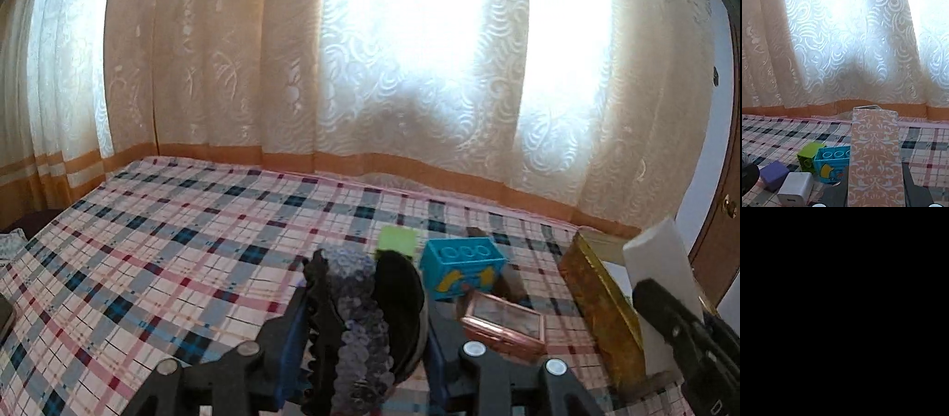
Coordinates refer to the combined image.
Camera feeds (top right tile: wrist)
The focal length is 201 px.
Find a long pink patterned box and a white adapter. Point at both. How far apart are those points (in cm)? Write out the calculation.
Long pink patterned box: at (874, 175), depth ≈ 8.9 cm
White adapter: at (796, 188), depth ≈ 22.7 cm
Gap in the image plane ≈ 11.6 cm
Depth gap = 22.7 - 8.9 = 13.8 cm
Distance = √(gap in the image plane² + depth gap²) = √(11.6² + 13.8²) = 18.0 cm
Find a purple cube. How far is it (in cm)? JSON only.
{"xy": [775, 175], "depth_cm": 25.3}
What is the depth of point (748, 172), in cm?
16.4
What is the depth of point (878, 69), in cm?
38.5
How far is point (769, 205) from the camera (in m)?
0.223
